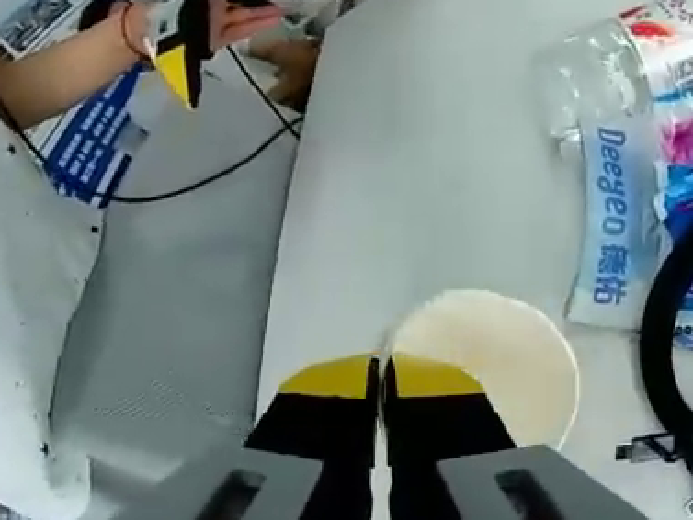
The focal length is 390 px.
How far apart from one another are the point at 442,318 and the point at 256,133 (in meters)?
0.378

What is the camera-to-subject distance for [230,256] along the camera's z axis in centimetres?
37.2

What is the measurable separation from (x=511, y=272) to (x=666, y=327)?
95 millimetres

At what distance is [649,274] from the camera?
13.8 cm

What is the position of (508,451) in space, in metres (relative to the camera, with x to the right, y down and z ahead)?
(0.029, 0.038, 0.063)

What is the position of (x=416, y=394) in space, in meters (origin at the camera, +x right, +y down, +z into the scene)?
(0.016, 0.034, 0.091)

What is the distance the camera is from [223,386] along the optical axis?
32.2 cm

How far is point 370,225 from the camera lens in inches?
11.78

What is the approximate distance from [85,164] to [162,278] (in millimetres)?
1187

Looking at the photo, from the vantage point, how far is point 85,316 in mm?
291

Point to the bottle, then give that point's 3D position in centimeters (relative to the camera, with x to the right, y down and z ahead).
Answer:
(664, 56), at (15.3, -8.9, 11.8)

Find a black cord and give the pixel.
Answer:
(192, 188)

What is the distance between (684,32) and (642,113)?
0.050 metres

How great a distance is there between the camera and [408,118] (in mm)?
319

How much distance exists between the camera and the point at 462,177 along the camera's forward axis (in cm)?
25.2

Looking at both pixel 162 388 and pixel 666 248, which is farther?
pixel 162 388

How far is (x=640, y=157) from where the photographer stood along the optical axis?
140 mm

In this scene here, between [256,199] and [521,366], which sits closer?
[521,366]

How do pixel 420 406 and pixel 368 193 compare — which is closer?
pixel 420 406
